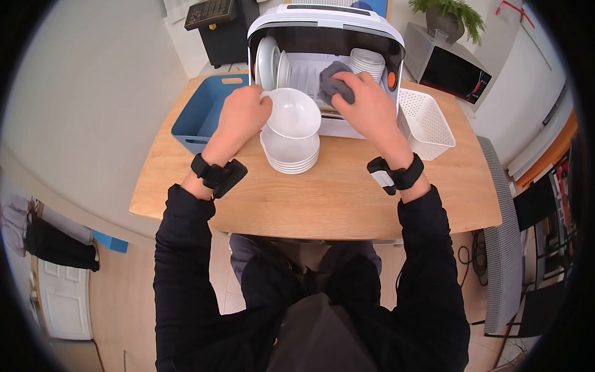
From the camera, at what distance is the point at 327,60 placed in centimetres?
50.3

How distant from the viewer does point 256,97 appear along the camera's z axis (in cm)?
26.3

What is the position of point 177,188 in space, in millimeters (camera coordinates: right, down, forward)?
(-178, 5, 244)

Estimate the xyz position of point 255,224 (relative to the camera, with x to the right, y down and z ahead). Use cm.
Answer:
(-8.9, 8.2, 39.2)

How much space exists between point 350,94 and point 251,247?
0.597 meters

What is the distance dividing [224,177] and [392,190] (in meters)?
0.286

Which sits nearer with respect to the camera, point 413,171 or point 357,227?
point 413,171

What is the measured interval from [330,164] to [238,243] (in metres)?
0.472

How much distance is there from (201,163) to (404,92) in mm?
545

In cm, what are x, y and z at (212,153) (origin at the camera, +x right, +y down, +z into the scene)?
(-11.7, -4.5, 24.3)

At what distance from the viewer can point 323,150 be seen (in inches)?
18.40

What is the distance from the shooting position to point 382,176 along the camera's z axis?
0.292 meters

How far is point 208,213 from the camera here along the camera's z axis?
10.82 inches

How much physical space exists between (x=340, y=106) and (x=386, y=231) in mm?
277

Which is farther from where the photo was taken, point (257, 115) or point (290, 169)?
point (290, 169)

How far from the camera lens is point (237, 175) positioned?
30.4 cm

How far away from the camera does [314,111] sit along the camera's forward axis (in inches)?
13.44

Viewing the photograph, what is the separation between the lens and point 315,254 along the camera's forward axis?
106.0cm

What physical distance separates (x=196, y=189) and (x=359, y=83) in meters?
0.281

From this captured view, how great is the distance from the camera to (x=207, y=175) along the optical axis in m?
0.241

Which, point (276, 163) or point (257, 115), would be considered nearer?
point (257, 115)
